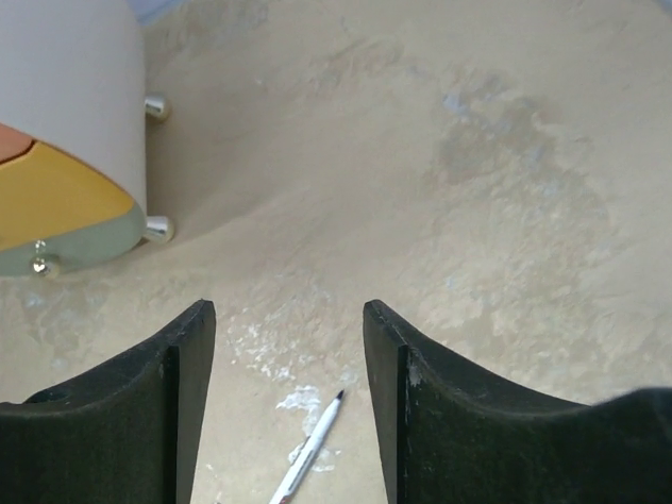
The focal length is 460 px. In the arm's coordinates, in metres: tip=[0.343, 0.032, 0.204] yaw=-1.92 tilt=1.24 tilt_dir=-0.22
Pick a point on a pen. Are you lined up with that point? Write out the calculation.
Pen: at (312, 447)
Where the gripper would land if lowered vertically: (388, 364)
Error right in the picture: about -0.055 m
Error up in the picture: about -0.054 m
Picture right, in the arm's axes = (cos(yaw), sin(yaw)) = (cos(-1.92), sin(-1.92)) = (-0.342, -0.940)
Picture up, in the arm's axes = (-sin(yaw), cos(yaw)) = (0.940, -0.342)
Move = error right * picture right + error up * picture up = -0.055 * (-0.342, -0.940) + (-0.054) * (0.940, -0.342) = (-0.032, 0.070) m
Target = tip + move = (0.343, 0.032) + (-0.032, 0.070) = (0.311, 0.102) m
Length of the move = sqrt((-0.032)^2 + 0.070^2) = 0.077 m
Lined up (within 0.02 m)? 0.077 >= 0.02, so no
